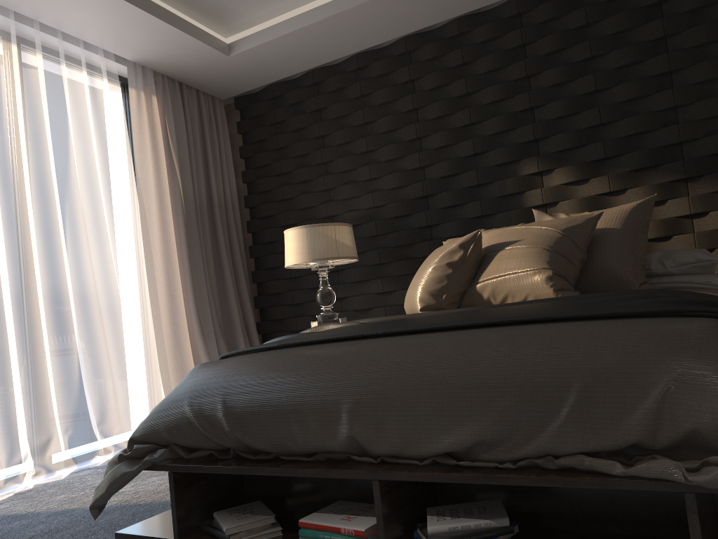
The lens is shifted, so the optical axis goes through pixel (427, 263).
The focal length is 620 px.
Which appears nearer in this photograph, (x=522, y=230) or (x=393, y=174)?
(x=522, y=230)

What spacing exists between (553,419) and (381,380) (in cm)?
50

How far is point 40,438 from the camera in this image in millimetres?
3174

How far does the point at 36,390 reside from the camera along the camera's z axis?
3.18m

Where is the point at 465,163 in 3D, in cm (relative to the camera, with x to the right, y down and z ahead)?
(25, -64, 398)

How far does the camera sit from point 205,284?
437cm

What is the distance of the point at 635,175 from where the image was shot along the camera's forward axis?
348cm

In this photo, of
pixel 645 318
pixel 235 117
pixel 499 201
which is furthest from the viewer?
pixel 235 117

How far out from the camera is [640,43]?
136 inches

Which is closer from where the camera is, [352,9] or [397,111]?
[352,9]

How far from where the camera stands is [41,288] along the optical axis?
335 cm

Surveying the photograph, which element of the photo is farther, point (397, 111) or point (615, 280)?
point (397, 111)

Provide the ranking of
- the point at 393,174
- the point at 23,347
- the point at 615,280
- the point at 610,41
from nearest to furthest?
the point at 615,280
the point at 23,347
the point at 610,41
the point at 393,174

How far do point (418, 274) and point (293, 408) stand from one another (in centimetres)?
122

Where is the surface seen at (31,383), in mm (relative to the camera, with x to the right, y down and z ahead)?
(-2039, 619, 3178)

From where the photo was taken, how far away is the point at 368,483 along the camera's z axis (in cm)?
200

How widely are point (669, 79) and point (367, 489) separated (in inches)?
107

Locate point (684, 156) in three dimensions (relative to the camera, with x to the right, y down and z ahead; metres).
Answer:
(1.41, -0.59, 3.38)

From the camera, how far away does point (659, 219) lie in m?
3.43

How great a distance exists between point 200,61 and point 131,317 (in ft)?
5.83

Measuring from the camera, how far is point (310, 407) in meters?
1.79

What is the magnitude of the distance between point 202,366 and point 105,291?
1851 millimetres

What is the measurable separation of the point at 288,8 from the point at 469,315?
9.38 ft
